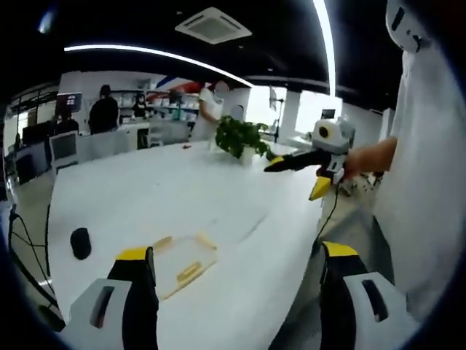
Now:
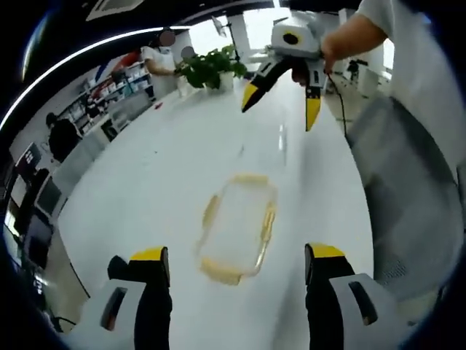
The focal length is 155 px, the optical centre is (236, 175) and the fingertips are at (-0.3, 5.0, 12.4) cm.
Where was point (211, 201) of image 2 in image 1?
[165, 238]
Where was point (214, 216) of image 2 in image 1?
[162, 251]
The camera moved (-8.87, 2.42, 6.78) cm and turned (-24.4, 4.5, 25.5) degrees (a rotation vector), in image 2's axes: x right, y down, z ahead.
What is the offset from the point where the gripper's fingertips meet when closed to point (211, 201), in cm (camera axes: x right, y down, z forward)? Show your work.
Match in image 1: (165, 238)
Lens distortion: too large to triangulate
Depth by eye: about 25.7 cm
Right of the camera: about -4.3 cm
Down from the camera: about 4.4 cm
From the fingertips = (right, down, depth) - fingertips = (-4.3, 4.4, 25.7) - (-0.3, 5.0, 12.4) = (-4.0, -0.6, 13.3) cm
Between the fingers? no
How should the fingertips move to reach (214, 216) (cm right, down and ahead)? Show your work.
Match in image 1: (162, 251)
Lens distortion: too large to triangulate
Depth by eye: about 27.3 cm
Right of the camera: about -4.1 cm
Down from the camera: about 7.5 cm
From the fingertips = (right, down, depth) - fingertips = (-4.1, 7.5, 27.3) - (-0.3, 5.0, 12.4) = (-3.8, 2.5, 14.9) cm
Between the fingers? no
